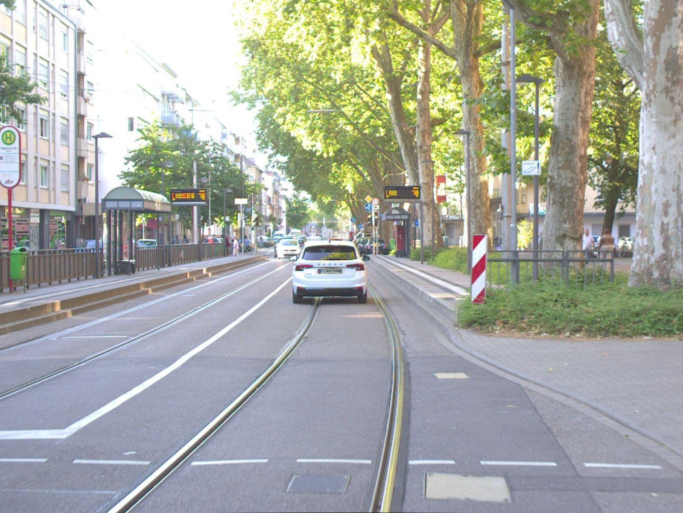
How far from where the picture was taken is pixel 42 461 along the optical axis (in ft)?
32.5

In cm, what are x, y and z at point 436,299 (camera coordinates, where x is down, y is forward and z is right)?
(89, 3102, 200)

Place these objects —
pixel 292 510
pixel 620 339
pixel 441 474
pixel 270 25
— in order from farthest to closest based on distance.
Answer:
1. pixel 270 25
2. pixel 620 339
3. pixel 441 474
4. pixel 292 510

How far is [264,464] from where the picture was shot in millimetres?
9806

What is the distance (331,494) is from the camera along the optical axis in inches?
345

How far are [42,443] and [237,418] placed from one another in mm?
2129

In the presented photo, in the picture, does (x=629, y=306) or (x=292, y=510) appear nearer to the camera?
(x=292, y=510)

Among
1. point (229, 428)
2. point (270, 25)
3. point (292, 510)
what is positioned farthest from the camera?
point (270, 25)

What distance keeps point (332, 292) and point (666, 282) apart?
38.9 ft

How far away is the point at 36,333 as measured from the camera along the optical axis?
22583 mm

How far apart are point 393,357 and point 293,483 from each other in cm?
968

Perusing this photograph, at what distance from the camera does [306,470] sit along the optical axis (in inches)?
375

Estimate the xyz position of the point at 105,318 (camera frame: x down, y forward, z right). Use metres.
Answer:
(1.15, 27.23, -4.40)

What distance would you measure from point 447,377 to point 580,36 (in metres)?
15.8

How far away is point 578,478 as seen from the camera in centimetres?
934

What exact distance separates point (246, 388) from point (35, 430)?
3497 mm

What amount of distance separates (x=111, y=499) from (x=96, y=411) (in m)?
4.12

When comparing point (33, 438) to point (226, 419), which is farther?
point (226, 419)

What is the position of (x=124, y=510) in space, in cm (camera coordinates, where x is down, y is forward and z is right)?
(141, 821, -122)

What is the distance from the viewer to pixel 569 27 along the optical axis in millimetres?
30414

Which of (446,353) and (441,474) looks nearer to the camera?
(441,474)

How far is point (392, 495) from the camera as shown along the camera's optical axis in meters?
8.90

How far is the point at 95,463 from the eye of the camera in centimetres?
982
